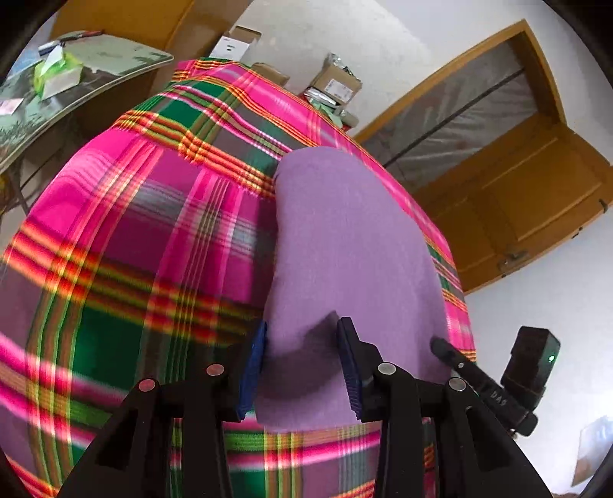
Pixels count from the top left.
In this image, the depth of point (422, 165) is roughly 160.8 cm.
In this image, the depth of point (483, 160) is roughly 129.2 cm.
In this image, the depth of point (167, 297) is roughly 11.5 cm.
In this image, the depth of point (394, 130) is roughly 140.0 cm.
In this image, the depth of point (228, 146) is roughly 19.5 cm.
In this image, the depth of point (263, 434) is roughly 11.5 cm.
